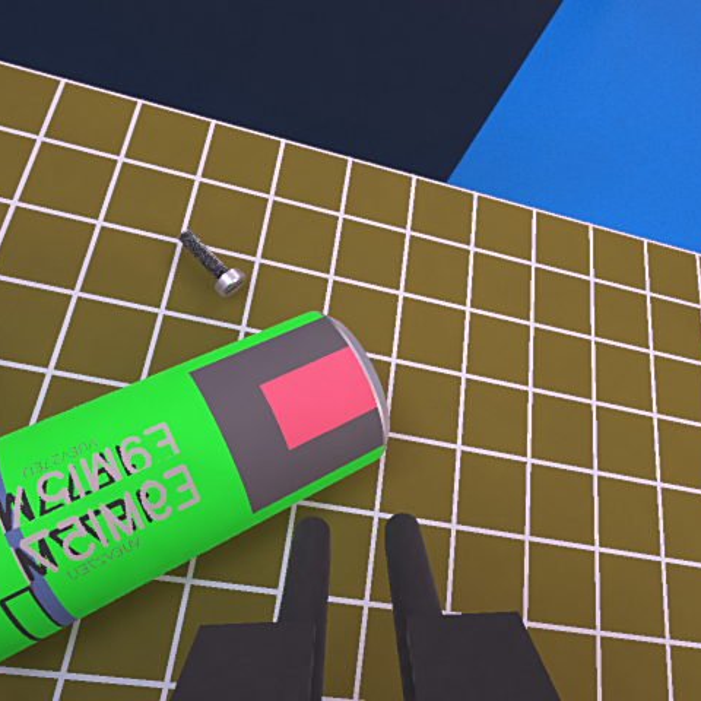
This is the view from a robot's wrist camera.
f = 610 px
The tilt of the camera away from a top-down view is 24 degrees.
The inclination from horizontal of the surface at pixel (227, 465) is 22 degrees.
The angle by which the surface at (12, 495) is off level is 11 degrees.
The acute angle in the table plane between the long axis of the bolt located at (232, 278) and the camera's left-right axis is 45 degrees.
